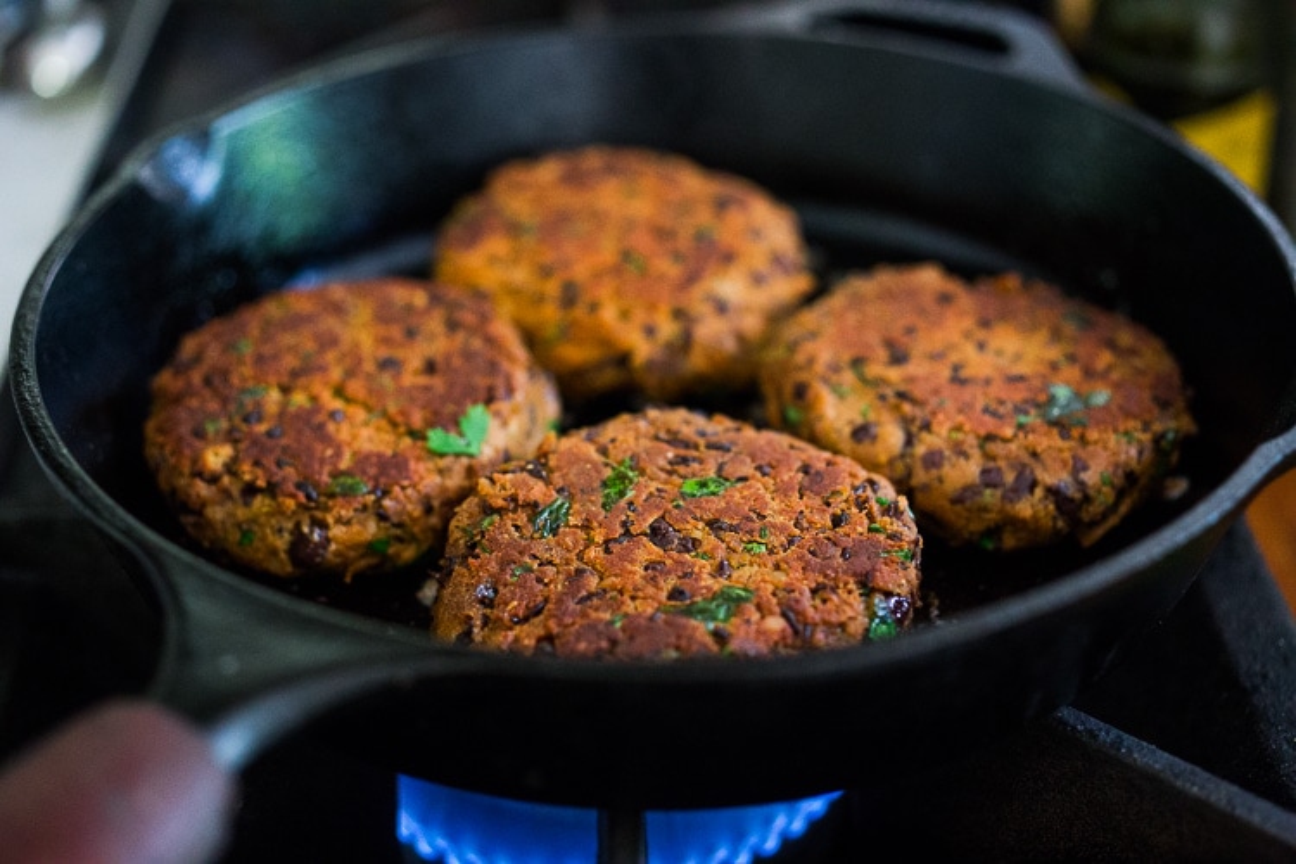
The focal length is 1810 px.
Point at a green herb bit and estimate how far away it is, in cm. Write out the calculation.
Location: (716, 605)
Opposite edges: (664, 610), (754, 595)
Size in the image = sqrt((754 - 664)^2 + (610 - 595)^2) = 91 px
Real size ≈ 1.7 cm
Distance = focal length * real size / size in the image = 1810 * 1.7 / 91 = 33.8 cm
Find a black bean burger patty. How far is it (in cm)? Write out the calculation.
Location: (676, 546)
Opposite edges: (448, 550), (918, 540)
Size in the image = sqrt((918 - 448)^2 + (550 - 540)^2) = 470 px
Real size ≈ 9.4 cm
Distance = focal length * real size / size in the image = 1810 * 9.4 / 470 = 36.2 cm
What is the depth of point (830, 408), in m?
0.41
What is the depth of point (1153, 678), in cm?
39.5
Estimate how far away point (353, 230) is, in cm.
49.6
